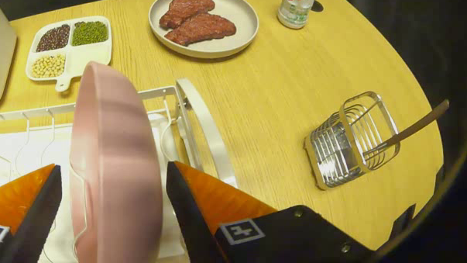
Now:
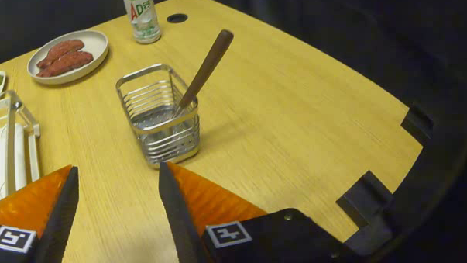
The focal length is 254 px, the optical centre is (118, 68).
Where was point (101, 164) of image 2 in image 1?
[276, 185]
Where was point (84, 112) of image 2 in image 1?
[244, 108]
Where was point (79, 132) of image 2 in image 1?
[245, 137]
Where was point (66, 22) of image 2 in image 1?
out of view
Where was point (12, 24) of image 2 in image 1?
out of view
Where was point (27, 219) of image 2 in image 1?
on the gripper
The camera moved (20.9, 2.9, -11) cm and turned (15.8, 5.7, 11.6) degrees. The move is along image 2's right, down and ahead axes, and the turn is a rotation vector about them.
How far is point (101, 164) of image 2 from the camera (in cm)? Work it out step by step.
In image 1: (276, 185)
Lens distortion: too large to triangulate
Estimated depth ≈ 29.8 cm
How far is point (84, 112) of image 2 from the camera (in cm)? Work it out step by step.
In image 1: (244, 108)
Lens distortion: too large to triangulate
Estimated depth ≈ 40.3 cm
